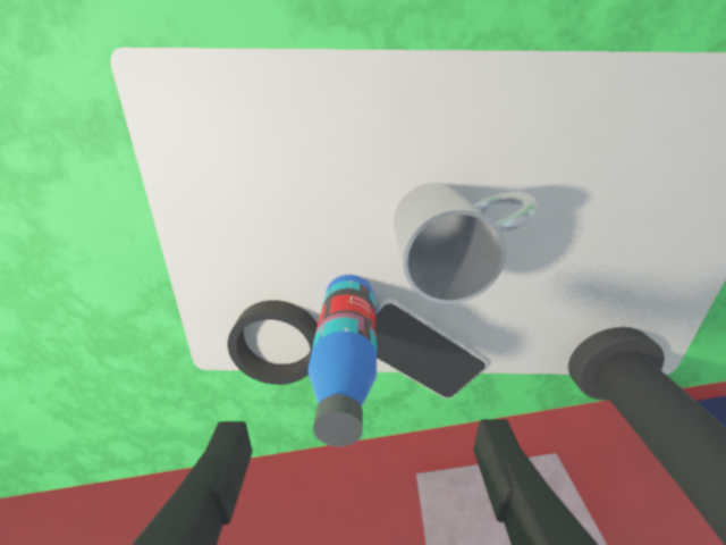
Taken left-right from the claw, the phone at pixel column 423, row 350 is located 6.7 cm to the right.
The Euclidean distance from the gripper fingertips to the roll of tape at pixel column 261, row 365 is 27.6 cm.
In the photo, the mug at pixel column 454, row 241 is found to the right of the gripper.
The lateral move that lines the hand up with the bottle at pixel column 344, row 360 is 1.2 cm to the left.
